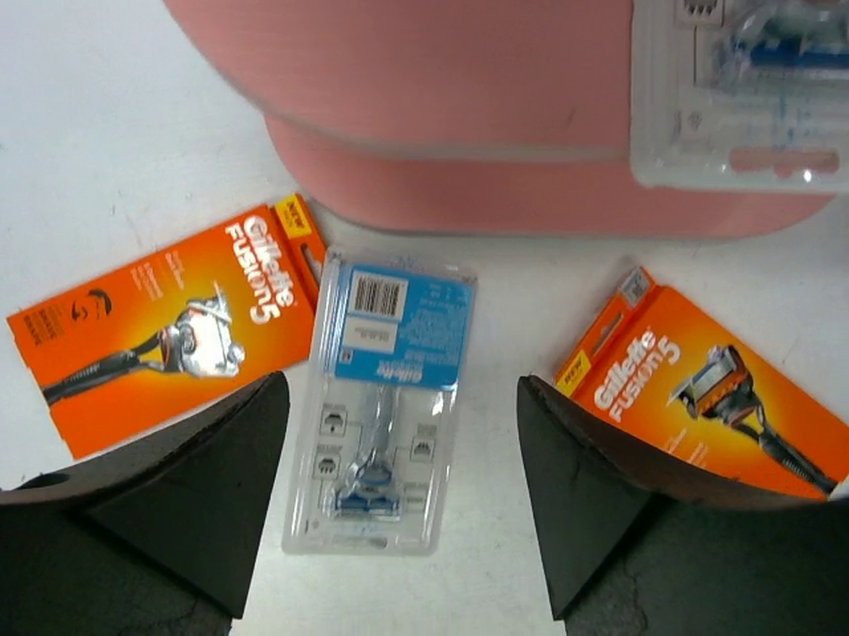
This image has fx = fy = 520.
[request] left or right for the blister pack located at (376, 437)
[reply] left
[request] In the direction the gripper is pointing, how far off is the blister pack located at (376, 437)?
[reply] approximately 7.7 cm
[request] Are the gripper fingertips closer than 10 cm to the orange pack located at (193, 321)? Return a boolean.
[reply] false
